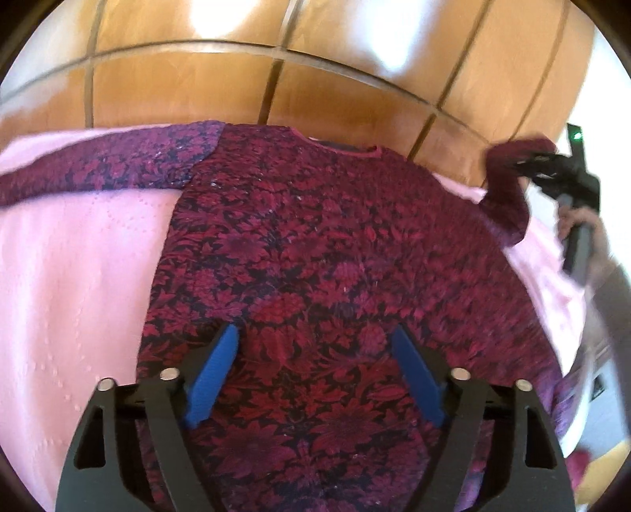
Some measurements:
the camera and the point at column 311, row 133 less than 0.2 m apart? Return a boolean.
false
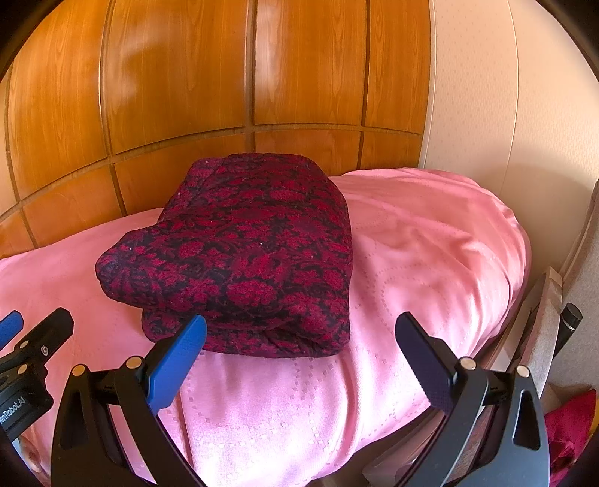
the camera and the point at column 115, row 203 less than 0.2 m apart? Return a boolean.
false
